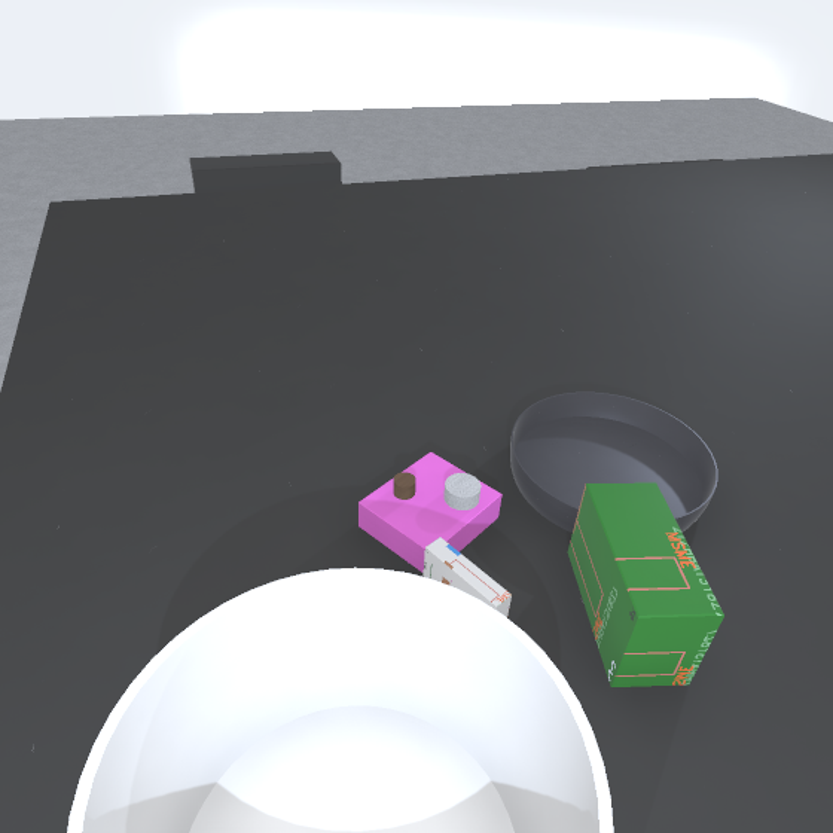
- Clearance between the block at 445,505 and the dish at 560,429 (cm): 2.4
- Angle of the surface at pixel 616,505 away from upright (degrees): 90
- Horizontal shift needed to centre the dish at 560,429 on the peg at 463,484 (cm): 12.6
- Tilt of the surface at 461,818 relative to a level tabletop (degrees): 0
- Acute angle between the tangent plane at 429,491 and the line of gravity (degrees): 90
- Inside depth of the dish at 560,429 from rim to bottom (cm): 2.2
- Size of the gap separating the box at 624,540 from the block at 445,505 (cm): 5.3
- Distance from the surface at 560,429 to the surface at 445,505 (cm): 15.1
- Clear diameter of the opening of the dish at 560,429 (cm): 14.7
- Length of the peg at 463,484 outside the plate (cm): 1.2
